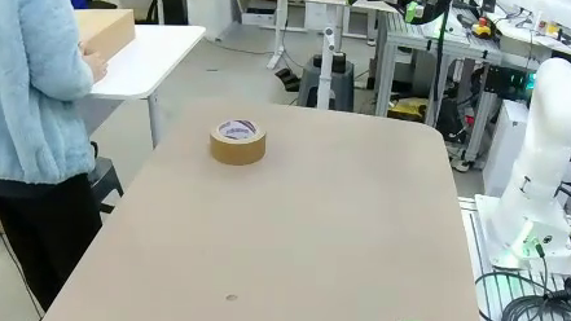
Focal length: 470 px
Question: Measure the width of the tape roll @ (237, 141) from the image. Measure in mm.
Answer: 106 millimeters

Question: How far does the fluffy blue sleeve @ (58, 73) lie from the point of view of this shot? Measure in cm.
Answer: 78 centimeters

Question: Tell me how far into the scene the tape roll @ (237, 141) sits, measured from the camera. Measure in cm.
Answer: 87 centimeters

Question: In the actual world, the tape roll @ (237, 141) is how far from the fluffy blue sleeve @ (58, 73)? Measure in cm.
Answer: 35 centimeters

